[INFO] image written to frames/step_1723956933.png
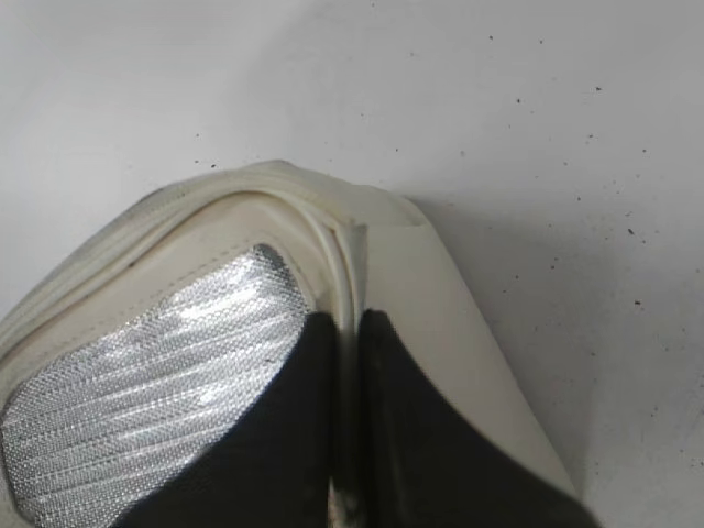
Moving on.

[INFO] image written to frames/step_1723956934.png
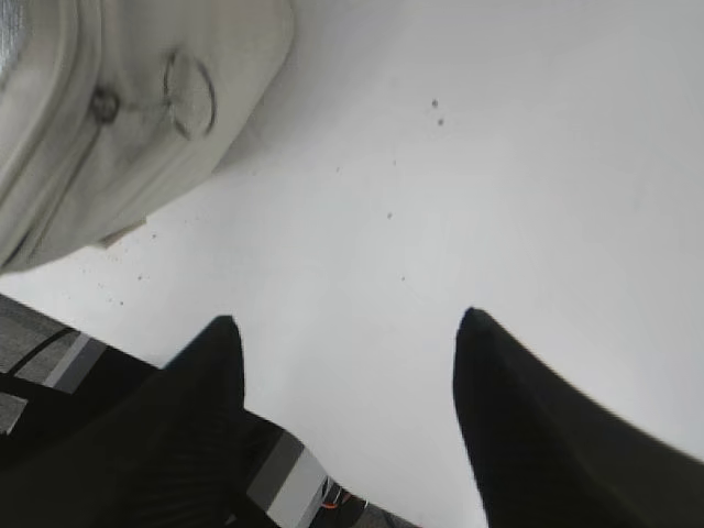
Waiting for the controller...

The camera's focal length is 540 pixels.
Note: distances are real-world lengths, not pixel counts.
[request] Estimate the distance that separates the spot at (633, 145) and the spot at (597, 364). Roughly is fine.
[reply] approximately 10 centimetres
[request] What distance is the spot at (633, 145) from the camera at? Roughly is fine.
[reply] approximately 22 centimetres
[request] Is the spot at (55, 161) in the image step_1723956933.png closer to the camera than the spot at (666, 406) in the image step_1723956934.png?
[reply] nope
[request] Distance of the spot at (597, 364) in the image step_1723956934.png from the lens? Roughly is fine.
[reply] approximately 26 centimetres
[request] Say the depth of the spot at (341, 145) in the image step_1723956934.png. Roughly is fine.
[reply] approximately 26 centimetres
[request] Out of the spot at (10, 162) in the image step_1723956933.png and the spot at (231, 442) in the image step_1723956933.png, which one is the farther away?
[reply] the spot at (10, 162) in the image step_1723956933.png
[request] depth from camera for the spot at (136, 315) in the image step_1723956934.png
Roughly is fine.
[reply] approximately 33 centimetres
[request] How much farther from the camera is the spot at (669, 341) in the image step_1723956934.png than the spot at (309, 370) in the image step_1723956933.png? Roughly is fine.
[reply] 16 centimetres
